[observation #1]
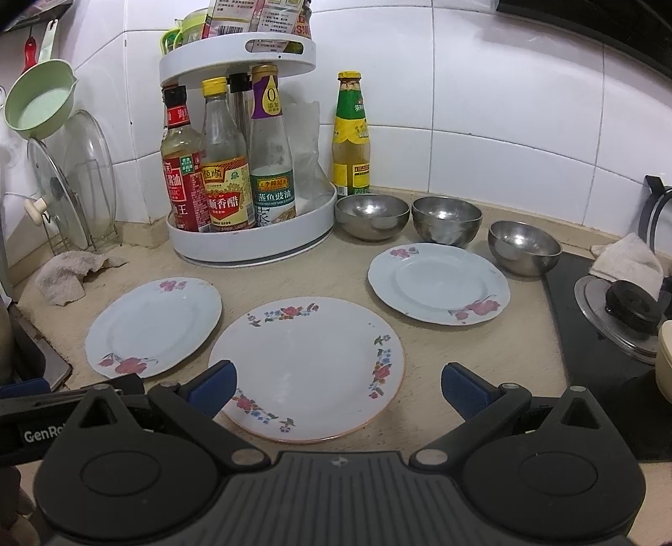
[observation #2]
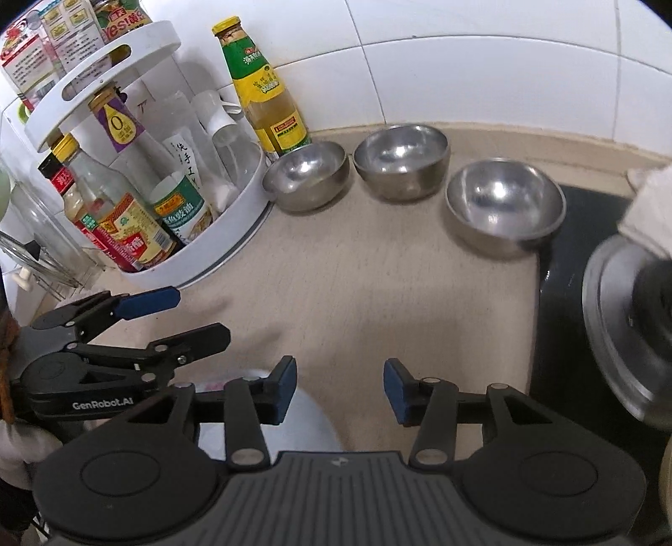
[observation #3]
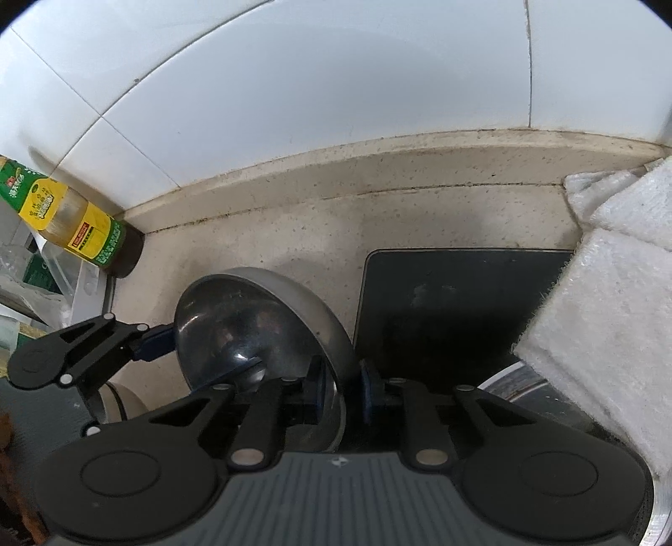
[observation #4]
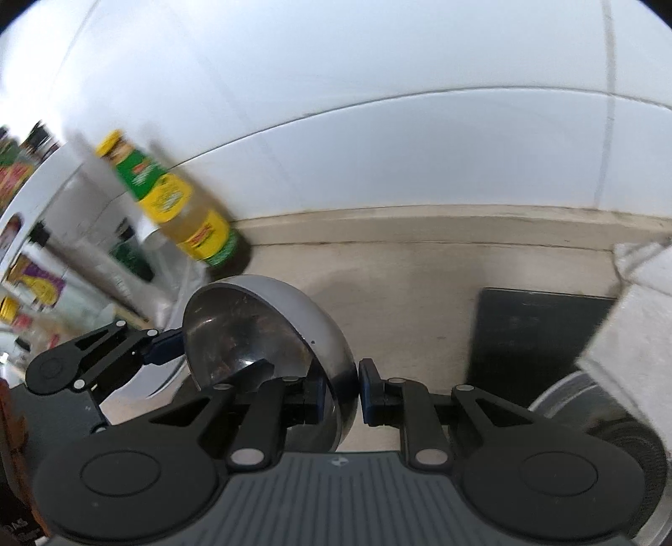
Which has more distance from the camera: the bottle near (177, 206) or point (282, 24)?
the bottle near (177, 206)
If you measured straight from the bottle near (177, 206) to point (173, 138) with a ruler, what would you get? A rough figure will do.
91 mm
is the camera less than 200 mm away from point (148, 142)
no
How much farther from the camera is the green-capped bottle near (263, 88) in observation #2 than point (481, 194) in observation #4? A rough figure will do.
63 mm
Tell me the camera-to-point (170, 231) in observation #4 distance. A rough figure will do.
352 mm
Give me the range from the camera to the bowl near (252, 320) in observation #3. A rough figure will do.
169 mm
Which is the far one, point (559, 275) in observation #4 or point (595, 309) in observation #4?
point (559, 275) in observation #4
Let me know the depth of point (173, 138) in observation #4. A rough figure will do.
323 mm
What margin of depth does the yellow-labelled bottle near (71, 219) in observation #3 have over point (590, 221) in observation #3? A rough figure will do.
105 mm
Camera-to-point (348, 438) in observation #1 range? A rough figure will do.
215 mm
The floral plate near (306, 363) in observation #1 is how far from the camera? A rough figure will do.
273 mm
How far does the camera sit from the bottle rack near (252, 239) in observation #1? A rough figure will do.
401 mm
